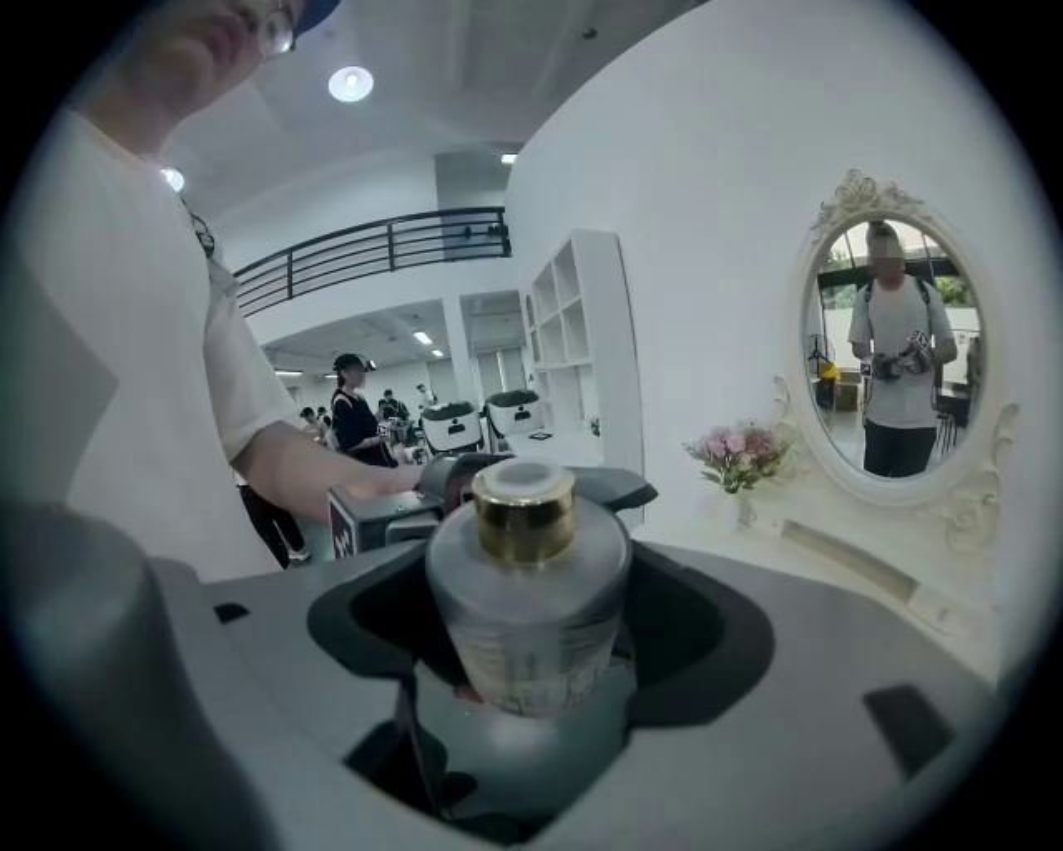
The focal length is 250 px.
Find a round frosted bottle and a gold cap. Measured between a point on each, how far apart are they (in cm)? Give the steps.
Round frosted bottle: pixel (529, 615), depth ≈ 5.3 cm
Gold cap: pixel (525, 507), depth ≈ 5.9 cm
Difference in the image plane ≈ 2.7 cm
Depth difference = 5.9 − 5.3 = 0.6 cm
Distance = √(difference in the image plane² + depth difference²) = √(2.7² + 0.6²) = 2.8 cm
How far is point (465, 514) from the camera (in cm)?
8.1
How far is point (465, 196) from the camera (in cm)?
278.7
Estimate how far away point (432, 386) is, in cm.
534.4
